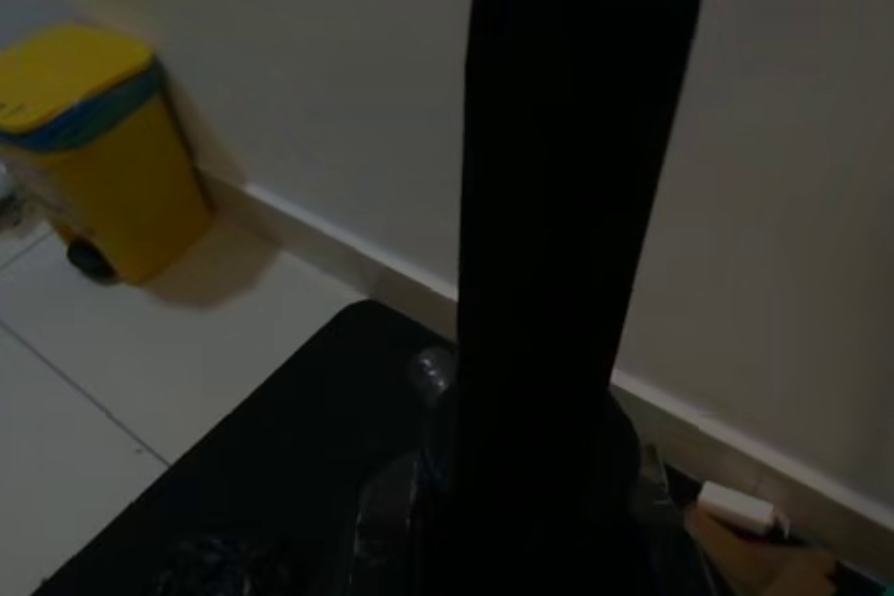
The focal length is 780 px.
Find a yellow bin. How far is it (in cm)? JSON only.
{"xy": [69, 104], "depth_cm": 82.6}
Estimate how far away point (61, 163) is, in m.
0.848
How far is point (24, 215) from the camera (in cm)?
109.3
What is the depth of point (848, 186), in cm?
45.4
